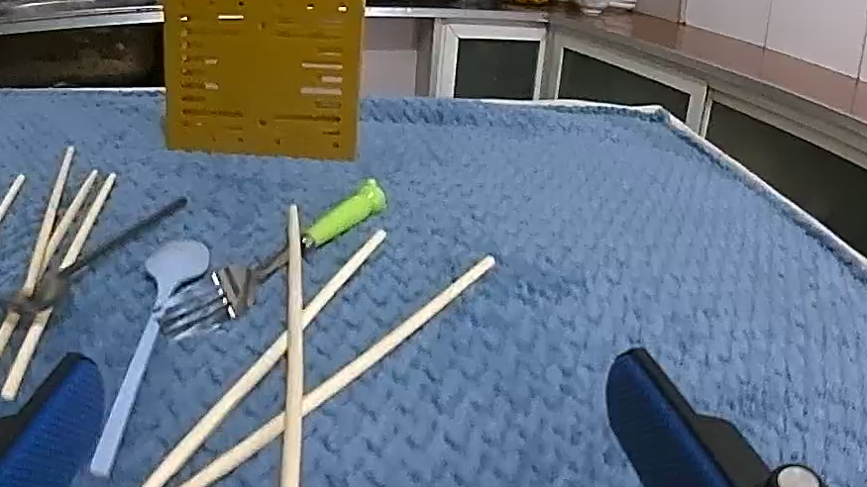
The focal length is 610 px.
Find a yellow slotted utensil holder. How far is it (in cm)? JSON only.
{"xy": [262, 64], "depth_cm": 44.7}
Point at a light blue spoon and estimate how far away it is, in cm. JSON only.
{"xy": [154, 328], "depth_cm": 26.3}
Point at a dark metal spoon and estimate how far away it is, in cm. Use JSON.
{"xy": [97, 252], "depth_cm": 31.0}
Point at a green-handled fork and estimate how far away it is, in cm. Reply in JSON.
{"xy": [345, 213], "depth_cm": 36.4}
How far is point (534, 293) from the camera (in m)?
0.310
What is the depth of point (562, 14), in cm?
146.2
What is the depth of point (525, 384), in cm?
24.4
